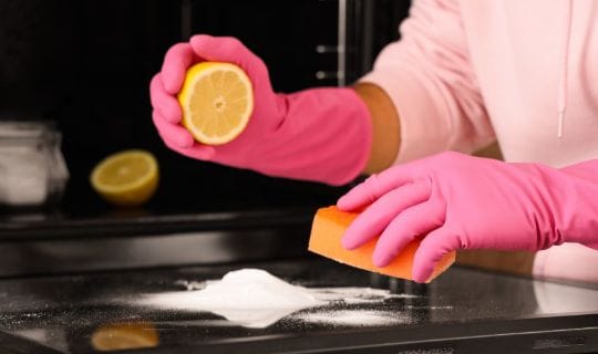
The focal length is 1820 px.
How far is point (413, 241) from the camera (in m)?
1.28
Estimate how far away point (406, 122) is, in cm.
161.0
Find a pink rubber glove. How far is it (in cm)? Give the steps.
Pixel: (272, 122)
Edge pixels: (153, 80), (368, 155)
Apparent size = sqrt((368 - 153)**2 + (155 - 80)**2) = 228 px
Actual size ~ 19.7 cm
Distance = focal length * actual size / apparent size = 1820 * 19.7 / 228 = 157.3 cm
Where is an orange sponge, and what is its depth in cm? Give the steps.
Pixel: (362, 254)
Edge pixels: (311, 229), (440, 273)
Apparent size = sqrt((440 - 311)**2 + (273 - 229)**2) = 136 px
Actual size ~ 9.8 cm
Distance = focal length * actual size / apparent size = 1820 * 9.8 / 136 = 131.1 cm
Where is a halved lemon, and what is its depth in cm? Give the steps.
Pixel: (216, 102)
Edge pixels: (214, 144), (217, 63)
Apparent size = sqrt((217 - 214)**2 + (144 - 63)**2) = 81 px
Actual size ~ 6.6 cm
Distance = focal length * actual size / apparent size = 1820 * 6.6 / 81 = 148.3 cm
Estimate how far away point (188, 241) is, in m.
1.88
